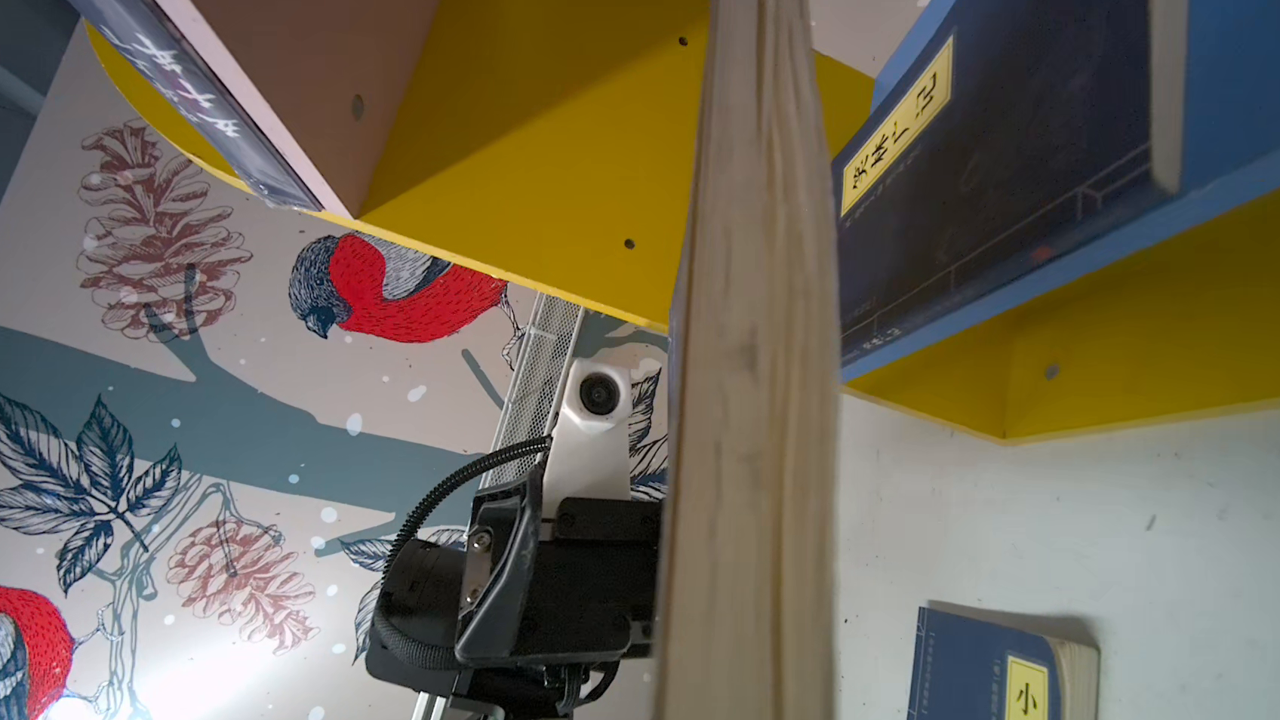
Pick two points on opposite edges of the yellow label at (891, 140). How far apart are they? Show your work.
Real size ~ 8.4 cm
Edge pixels: (841, 201), (953, 65)
Size in the image = sqrt((953 - 841)**2 + (201 - 65)**2) = 176 px
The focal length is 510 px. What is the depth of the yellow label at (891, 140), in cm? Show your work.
Depth = focal length * real size / size in the image = 510 * 8.4 / 176 = 24.3 cm
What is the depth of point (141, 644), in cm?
54.9
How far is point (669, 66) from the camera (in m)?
0.302
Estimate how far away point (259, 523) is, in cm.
58.5
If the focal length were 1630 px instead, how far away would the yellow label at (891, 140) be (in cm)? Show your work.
Depth = focal length * real size / size in the image = 1630 * 8.4 / 176 = 77.8 cm
